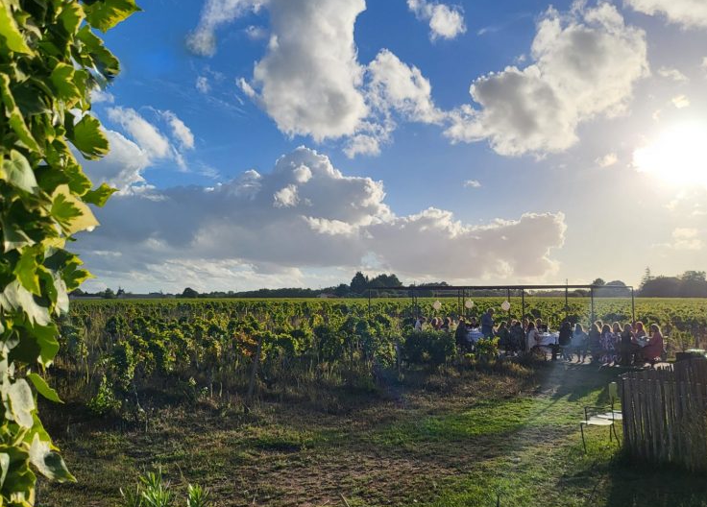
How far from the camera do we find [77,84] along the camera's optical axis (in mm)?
1396

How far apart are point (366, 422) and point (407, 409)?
135cm

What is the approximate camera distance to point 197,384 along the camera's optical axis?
37.3 ft

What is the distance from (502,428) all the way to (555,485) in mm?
2611

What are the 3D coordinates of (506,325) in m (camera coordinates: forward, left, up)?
(17.92, -5.45, -2.54)

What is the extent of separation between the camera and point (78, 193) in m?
1.43

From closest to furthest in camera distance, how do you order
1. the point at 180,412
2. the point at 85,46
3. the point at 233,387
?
1. the point at 85,46
2. the point at 180,412
3. the point at 233,387

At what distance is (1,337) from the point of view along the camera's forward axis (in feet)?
4.03

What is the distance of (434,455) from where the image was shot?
757cm

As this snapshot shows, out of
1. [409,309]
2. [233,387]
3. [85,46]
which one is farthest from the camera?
[409,309]

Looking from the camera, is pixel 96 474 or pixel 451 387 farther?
pixel 451 387

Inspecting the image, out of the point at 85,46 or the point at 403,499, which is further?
the point at 403,499

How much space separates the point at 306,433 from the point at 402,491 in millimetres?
2720

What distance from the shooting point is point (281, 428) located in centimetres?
877

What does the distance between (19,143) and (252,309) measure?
30622mm

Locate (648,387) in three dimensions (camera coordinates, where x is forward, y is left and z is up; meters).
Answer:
(7.00, -4.11, -1.86)

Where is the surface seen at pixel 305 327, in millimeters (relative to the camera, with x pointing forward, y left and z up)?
(15503, 1453, -2280)

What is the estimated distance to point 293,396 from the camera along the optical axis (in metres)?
10.9

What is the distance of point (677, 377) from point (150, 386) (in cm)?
959

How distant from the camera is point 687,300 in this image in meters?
72.9

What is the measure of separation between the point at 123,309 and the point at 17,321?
96.1 feet

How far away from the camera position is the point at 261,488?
20.8ft

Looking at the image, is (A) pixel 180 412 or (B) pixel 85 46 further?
(A) pixel 180 412
